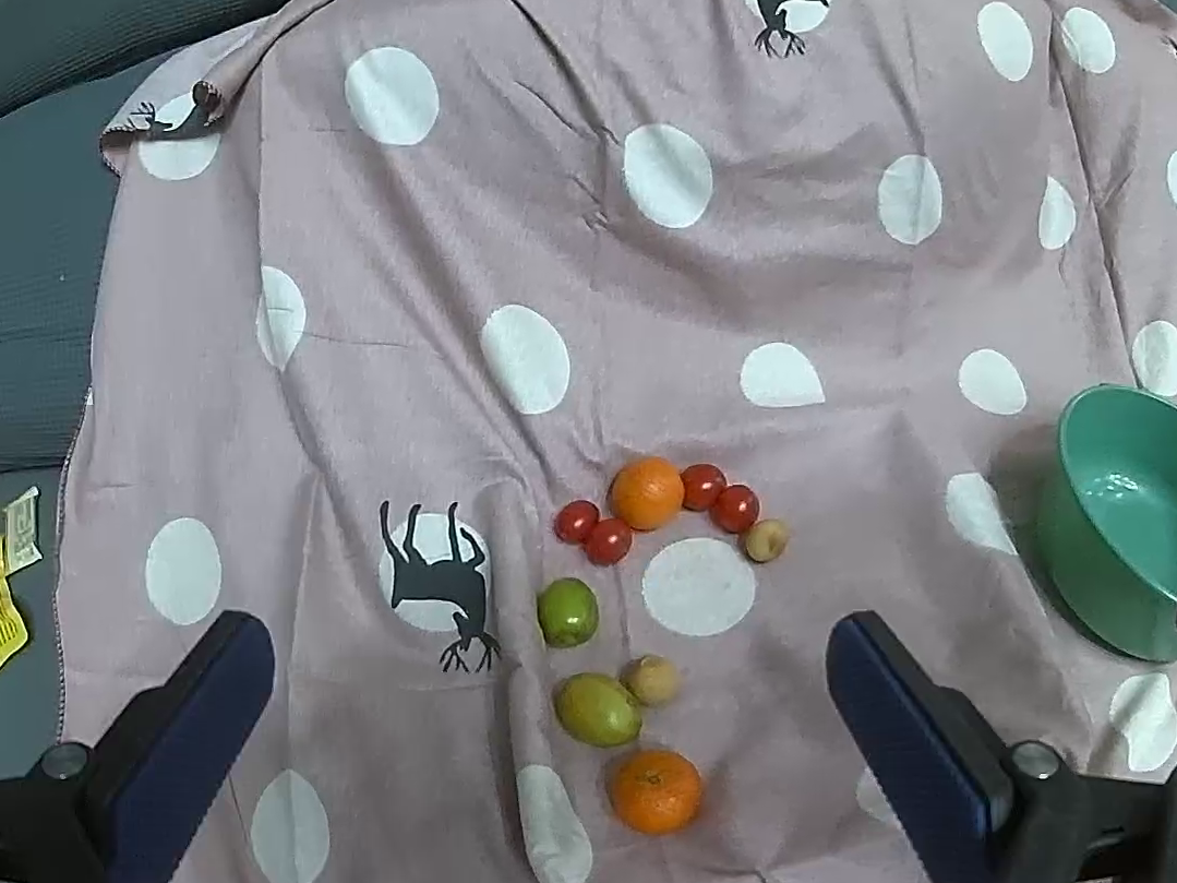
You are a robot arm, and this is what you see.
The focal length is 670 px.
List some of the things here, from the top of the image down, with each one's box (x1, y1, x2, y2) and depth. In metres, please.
orange fruit: [610, 457, 685, 532], 0.410 m
red cherry tomato: [681, 463, 728, 511], 0.422 m
red cherry tomato: [710, 484, 760, 534], 0.408 m
red cherry tomato: [554, 499, 600, 545], 0.416 m
red cherry tomato: [585, 516, 634, 565], 0.404 m
green fruit: [537, 577, 599, 648], 0.356 m
small beige fruit: [623, 655, 682, 707], 0.325 m
green fruit: [555, 673, 641, 748], 0.307 m
orange fruit: [609, 750, 702, 835], 0.267 m

